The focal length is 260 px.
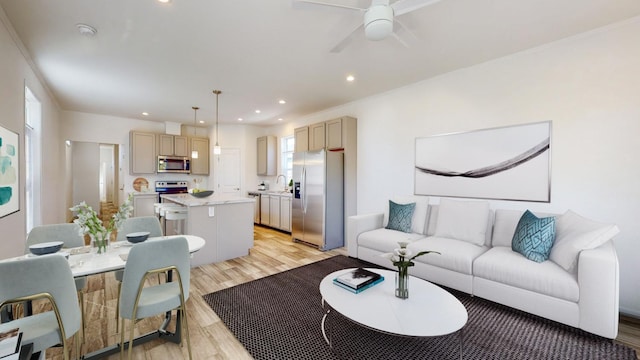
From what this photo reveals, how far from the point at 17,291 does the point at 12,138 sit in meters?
2.23

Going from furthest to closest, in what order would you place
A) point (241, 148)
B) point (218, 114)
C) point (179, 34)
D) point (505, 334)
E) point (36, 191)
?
point (241, 148) → point (218, 114) → point (36, 191) → point (179, 34) → point (505, 334)

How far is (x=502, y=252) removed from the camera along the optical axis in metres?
2.71

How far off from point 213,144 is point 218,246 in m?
4.18

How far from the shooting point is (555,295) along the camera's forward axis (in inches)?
85.6

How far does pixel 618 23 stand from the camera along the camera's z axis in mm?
2455

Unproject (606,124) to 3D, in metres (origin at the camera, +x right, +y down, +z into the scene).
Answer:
(2.83, -0.55, 2.56)

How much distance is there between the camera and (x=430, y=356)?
191cm

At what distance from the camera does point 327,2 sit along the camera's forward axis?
220 cm

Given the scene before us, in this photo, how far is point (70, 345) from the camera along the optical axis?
6.57ft

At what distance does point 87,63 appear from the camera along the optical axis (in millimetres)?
3295

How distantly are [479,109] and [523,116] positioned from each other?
494 mm

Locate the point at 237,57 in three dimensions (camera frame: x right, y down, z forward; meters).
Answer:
(-1.00, -1.48, 3.13)

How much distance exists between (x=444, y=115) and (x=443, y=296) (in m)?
2.65

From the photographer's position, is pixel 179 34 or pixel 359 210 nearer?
pixel 179 34

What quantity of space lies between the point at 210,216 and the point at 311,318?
87.9 inches

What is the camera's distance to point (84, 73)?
362 centimetres

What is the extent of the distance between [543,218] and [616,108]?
4.14 ft

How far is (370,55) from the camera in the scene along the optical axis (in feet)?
10.1

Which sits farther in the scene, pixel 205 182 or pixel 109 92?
pixel 205 182

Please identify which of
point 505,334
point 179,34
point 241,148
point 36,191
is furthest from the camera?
point 241,148

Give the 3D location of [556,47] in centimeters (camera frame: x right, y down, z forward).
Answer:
(256, -143, 281)

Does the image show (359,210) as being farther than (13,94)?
Yes
